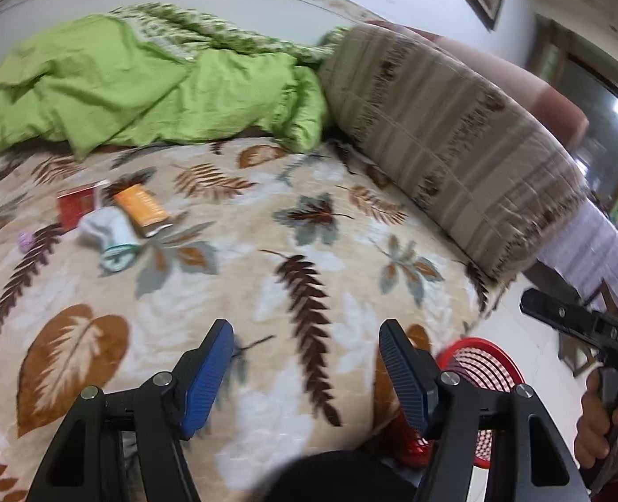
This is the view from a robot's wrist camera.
The large striped cushion at (450, 136) and point (273, 442): which is further from the camera?
the large striped cushion at (450, 136)
hey which is further back, the green quilt at (131, 87) or the orange packet at (140, 208)
the green quilt
Which is nearer in depth, point (459, 335) or the red packet at (76, 206)?
the red packet at (76, 206)
How far is point (434, 110) from me, looking through this camera?
51.1cm
Taking 2cm as the threshold, is point (154, 422) beyond it from the camera?
yes
What distance separates point (310, 339) from the camera?
28.5cm
Where along the depth axis is point (101, 306), counting from the camera?
23.0cm
distance camera point (211, 82)
55.9cm
